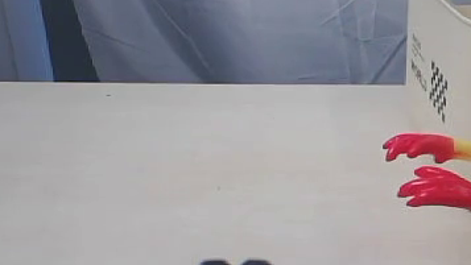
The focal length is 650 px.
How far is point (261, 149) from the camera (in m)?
0.57
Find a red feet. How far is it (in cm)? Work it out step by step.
Position in the image: (438, 187)
Opposite edges: (443, 205), (444, 169)
Span in pixels = √((444 - 443)² + (205 - 169)²) = 36 px
True span ≈ 2.0 cm
Distance from the camera = focal length × true span / span in pixels = 650 × 2.0 / 36 = 36.1 cm
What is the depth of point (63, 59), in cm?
105.7
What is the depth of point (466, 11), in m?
0.63
